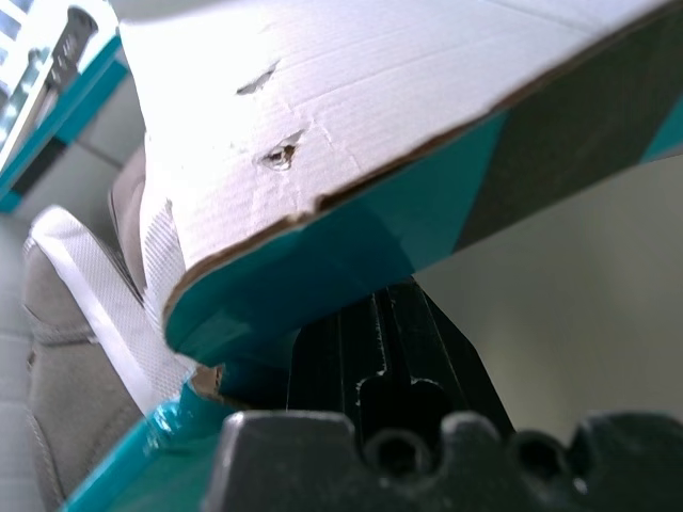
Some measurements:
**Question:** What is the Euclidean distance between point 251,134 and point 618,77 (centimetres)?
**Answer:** about 6.1cm

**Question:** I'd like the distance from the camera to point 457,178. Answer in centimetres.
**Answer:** about 6.5cm

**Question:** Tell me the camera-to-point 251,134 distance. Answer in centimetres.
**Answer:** about 7.5cm

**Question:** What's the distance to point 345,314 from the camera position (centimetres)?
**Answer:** about 6.9cm

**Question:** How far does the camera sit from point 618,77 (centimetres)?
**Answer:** about 6.7cm

